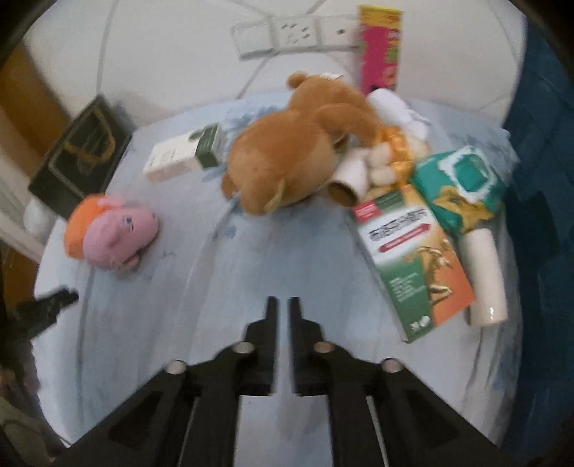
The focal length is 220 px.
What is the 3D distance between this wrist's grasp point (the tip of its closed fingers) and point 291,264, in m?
0.094

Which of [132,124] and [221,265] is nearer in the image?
[221,265]

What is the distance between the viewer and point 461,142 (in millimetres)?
252

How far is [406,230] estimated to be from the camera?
185 millimetres

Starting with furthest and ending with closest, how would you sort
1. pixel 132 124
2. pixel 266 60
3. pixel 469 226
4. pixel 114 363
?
pixel 132 124, pixel 266 60, pixel 114 363, pixel 469 226

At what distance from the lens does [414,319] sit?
0.159m

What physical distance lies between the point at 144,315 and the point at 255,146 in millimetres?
231

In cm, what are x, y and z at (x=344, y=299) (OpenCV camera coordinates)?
(5.6, 5.0, 19.6)

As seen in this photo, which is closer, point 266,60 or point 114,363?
point 114,363

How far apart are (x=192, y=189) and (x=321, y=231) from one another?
196mm

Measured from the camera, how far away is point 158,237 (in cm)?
27.3

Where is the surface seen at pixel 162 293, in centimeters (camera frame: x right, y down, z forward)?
(-14.5, 5.9, 23.5)

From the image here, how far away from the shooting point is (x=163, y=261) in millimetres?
254

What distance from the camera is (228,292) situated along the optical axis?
220 millimetres

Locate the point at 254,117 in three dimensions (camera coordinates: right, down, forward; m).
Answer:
(-0.051, -0.230, 0.354)

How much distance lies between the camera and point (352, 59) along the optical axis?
30.7 centimetres

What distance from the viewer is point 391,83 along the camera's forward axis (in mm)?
258

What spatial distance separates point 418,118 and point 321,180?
0.198 metres

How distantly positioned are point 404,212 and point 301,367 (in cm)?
17.9

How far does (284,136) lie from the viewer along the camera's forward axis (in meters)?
0.168

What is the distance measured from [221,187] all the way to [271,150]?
13.1 cm

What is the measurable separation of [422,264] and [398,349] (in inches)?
3.13

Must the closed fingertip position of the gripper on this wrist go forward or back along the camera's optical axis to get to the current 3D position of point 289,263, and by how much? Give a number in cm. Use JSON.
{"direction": "forward", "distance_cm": 9.3}

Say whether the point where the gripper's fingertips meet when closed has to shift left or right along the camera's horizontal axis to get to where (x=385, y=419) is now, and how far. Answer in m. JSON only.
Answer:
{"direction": "right", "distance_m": 0.030}

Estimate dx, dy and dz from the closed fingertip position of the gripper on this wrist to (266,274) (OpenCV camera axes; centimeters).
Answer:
(-1.7, -0.6, 9.2)

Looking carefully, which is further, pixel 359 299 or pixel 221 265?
pixel 221 265

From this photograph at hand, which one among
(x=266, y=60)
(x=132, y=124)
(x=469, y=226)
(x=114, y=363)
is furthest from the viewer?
(x=132, y=124)
